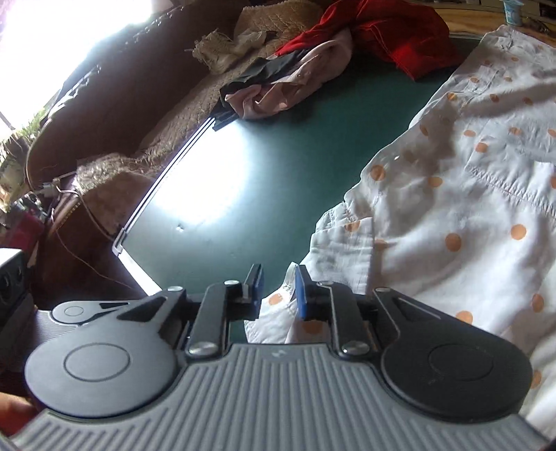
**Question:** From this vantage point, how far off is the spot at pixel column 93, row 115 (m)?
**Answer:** About 1.017 meters.

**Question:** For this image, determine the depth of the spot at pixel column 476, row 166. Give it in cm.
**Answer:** That's 17.5 centimeters.

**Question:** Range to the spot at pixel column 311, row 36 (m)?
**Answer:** Roughly 0.373 meters from the viewpoint.

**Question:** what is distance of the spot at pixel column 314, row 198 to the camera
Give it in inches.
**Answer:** It's about 10.1 inches away.

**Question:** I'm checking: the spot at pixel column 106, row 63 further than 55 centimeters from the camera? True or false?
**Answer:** true

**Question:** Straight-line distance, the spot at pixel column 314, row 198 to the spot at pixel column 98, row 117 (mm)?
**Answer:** It's about 1331 millimeters.

